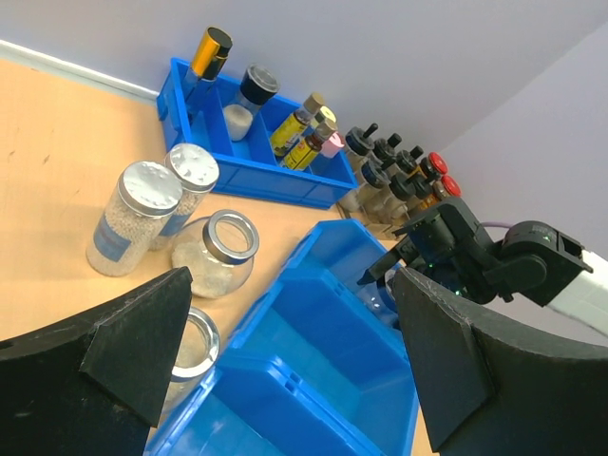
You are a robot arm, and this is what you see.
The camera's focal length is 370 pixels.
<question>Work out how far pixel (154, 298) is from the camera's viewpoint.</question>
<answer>Depth: 11.7cm.</answer>
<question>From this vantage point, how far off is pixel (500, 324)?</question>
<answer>Somewhere near 8.6cm.</answer>
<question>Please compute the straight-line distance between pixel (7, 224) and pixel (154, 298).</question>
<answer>Looks like 38.9cm.</answer>
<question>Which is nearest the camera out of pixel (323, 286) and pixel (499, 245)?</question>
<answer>It looks like pixel (499, 245) is nearer.</answer>
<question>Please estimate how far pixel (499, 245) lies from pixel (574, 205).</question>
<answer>Close to 50.3cm.</answer>
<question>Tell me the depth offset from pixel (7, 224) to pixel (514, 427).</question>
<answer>Depth difference is -32.7cm.</answer>
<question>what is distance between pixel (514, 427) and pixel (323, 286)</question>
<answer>Roughly 42.0cm in a straight line.</answer>
